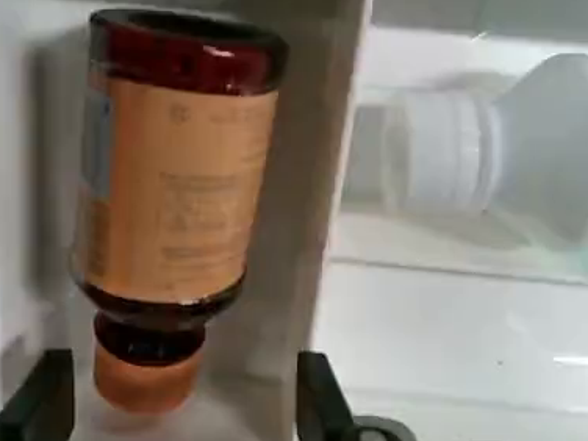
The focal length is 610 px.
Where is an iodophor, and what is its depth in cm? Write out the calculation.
Pixel: (166, 207)
Edges: (81, 208), (254, 219)
Span in pixels = √((254 - 81)² + (219 - 208)²) = 173 px
Actual span ≈ 3.9 cm
Distance from the camera = focal length · actual span / span in pixels = 610 · 3.9 / 173 = 13.8 cm
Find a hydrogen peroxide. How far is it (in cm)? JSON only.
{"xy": [544, 177], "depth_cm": 12.6}
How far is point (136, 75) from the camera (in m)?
0.120
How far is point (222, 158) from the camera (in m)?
0.126
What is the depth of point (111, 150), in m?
0.126
